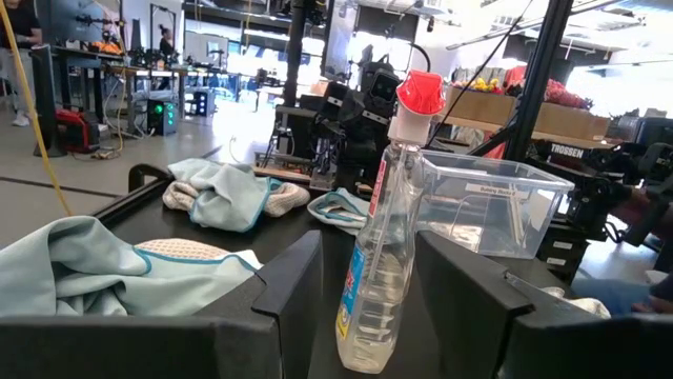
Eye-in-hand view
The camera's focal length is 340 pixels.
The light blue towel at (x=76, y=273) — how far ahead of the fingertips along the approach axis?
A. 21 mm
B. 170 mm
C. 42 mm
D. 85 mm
B.
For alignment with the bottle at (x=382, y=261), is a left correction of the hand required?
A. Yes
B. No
B.
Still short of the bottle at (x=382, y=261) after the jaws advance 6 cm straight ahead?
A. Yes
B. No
A.
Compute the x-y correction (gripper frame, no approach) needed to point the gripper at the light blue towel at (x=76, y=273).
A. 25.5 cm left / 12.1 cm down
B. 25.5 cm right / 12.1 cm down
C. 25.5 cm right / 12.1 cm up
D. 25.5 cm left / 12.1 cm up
A.
